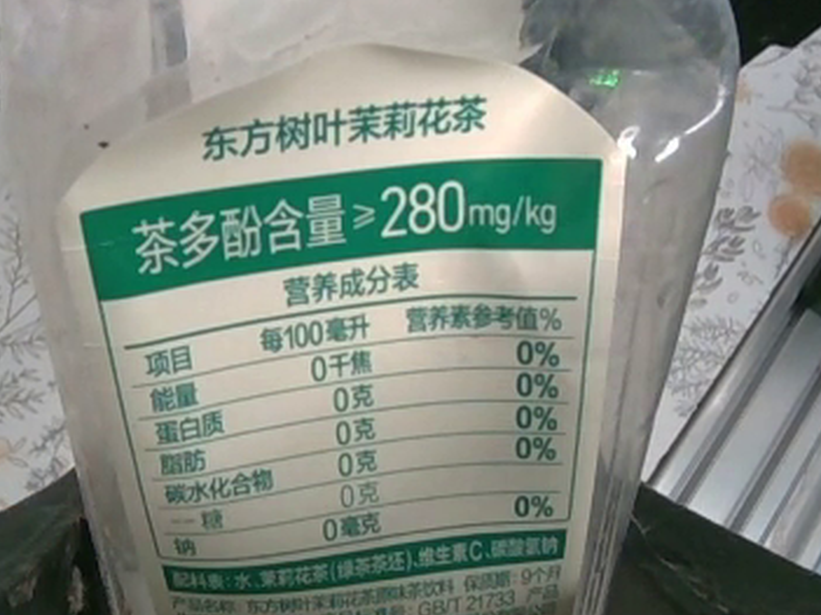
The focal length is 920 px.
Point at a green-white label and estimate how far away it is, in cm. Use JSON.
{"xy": [342, 270], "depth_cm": 7.1}
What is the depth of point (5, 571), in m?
0.081
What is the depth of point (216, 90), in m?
0.065
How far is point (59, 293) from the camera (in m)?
0.071
